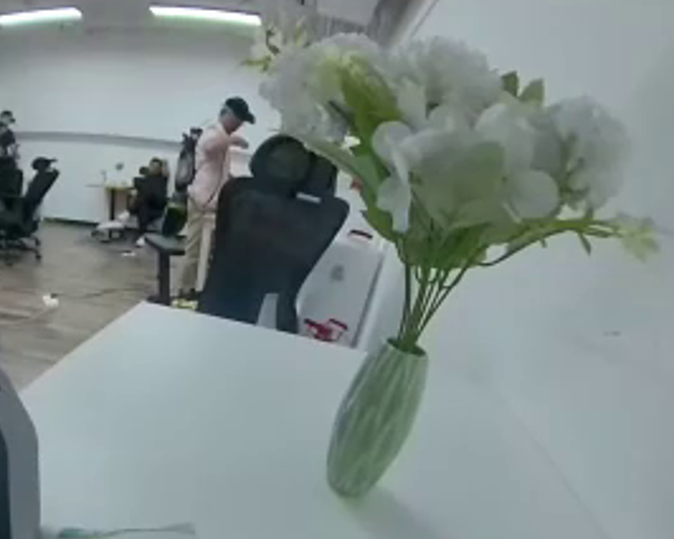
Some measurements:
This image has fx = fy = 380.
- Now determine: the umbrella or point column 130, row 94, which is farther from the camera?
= no umbrella visible
- Find the vase. Give the pixel, then the depth in centimeters.
= column 371, row 418, 26 cm
- Find which of point column 335, row 231 and point column 224, row 509 lies farther from the camera.
= point column 335, row 231
